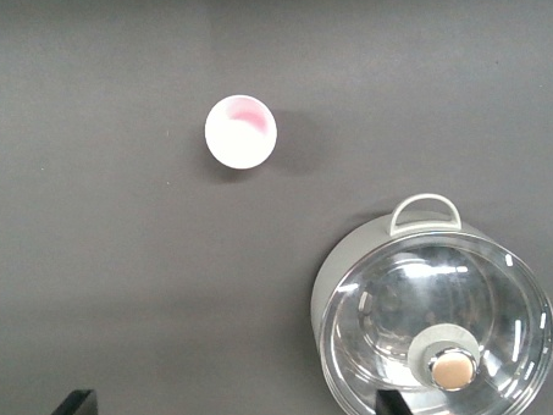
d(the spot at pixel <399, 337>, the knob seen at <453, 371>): 0.156 m.
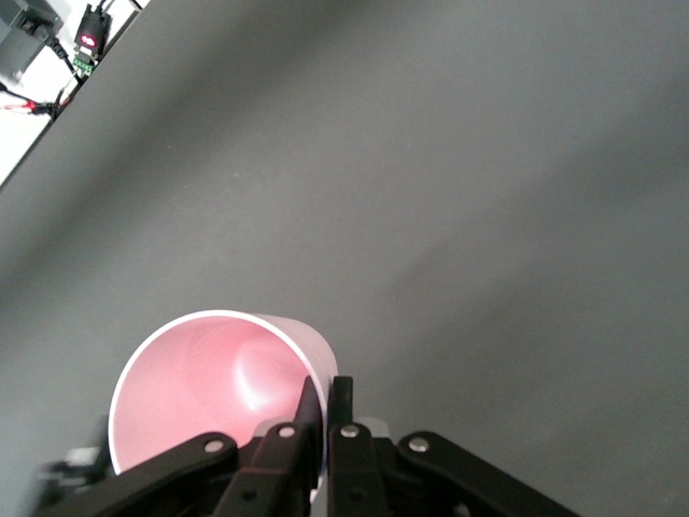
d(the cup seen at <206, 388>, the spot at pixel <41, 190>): 0.629 m.
